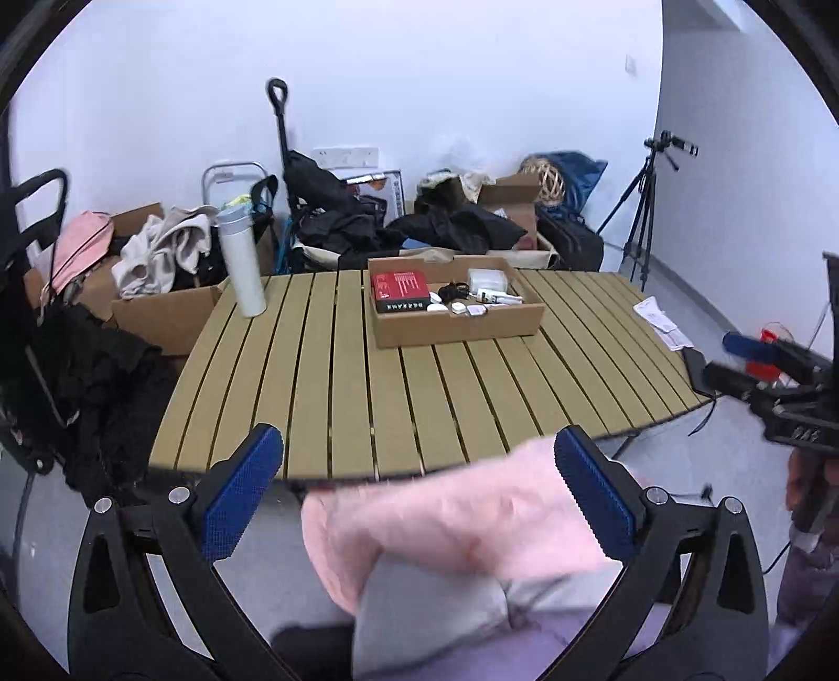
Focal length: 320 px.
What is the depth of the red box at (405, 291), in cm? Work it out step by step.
True size ≈ 10.8 cm
Edge pixels: (374, 294), (428, 289)
Apparent size = √((428 - 374)² + (294 - 289)²) = 54 px
Distance from the camera = focal length × true size / apparent size = 320 × 10.8 / 54 = 64.0 cm
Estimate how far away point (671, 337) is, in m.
0.632
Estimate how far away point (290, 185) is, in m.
0.901
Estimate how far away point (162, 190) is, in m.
0.946
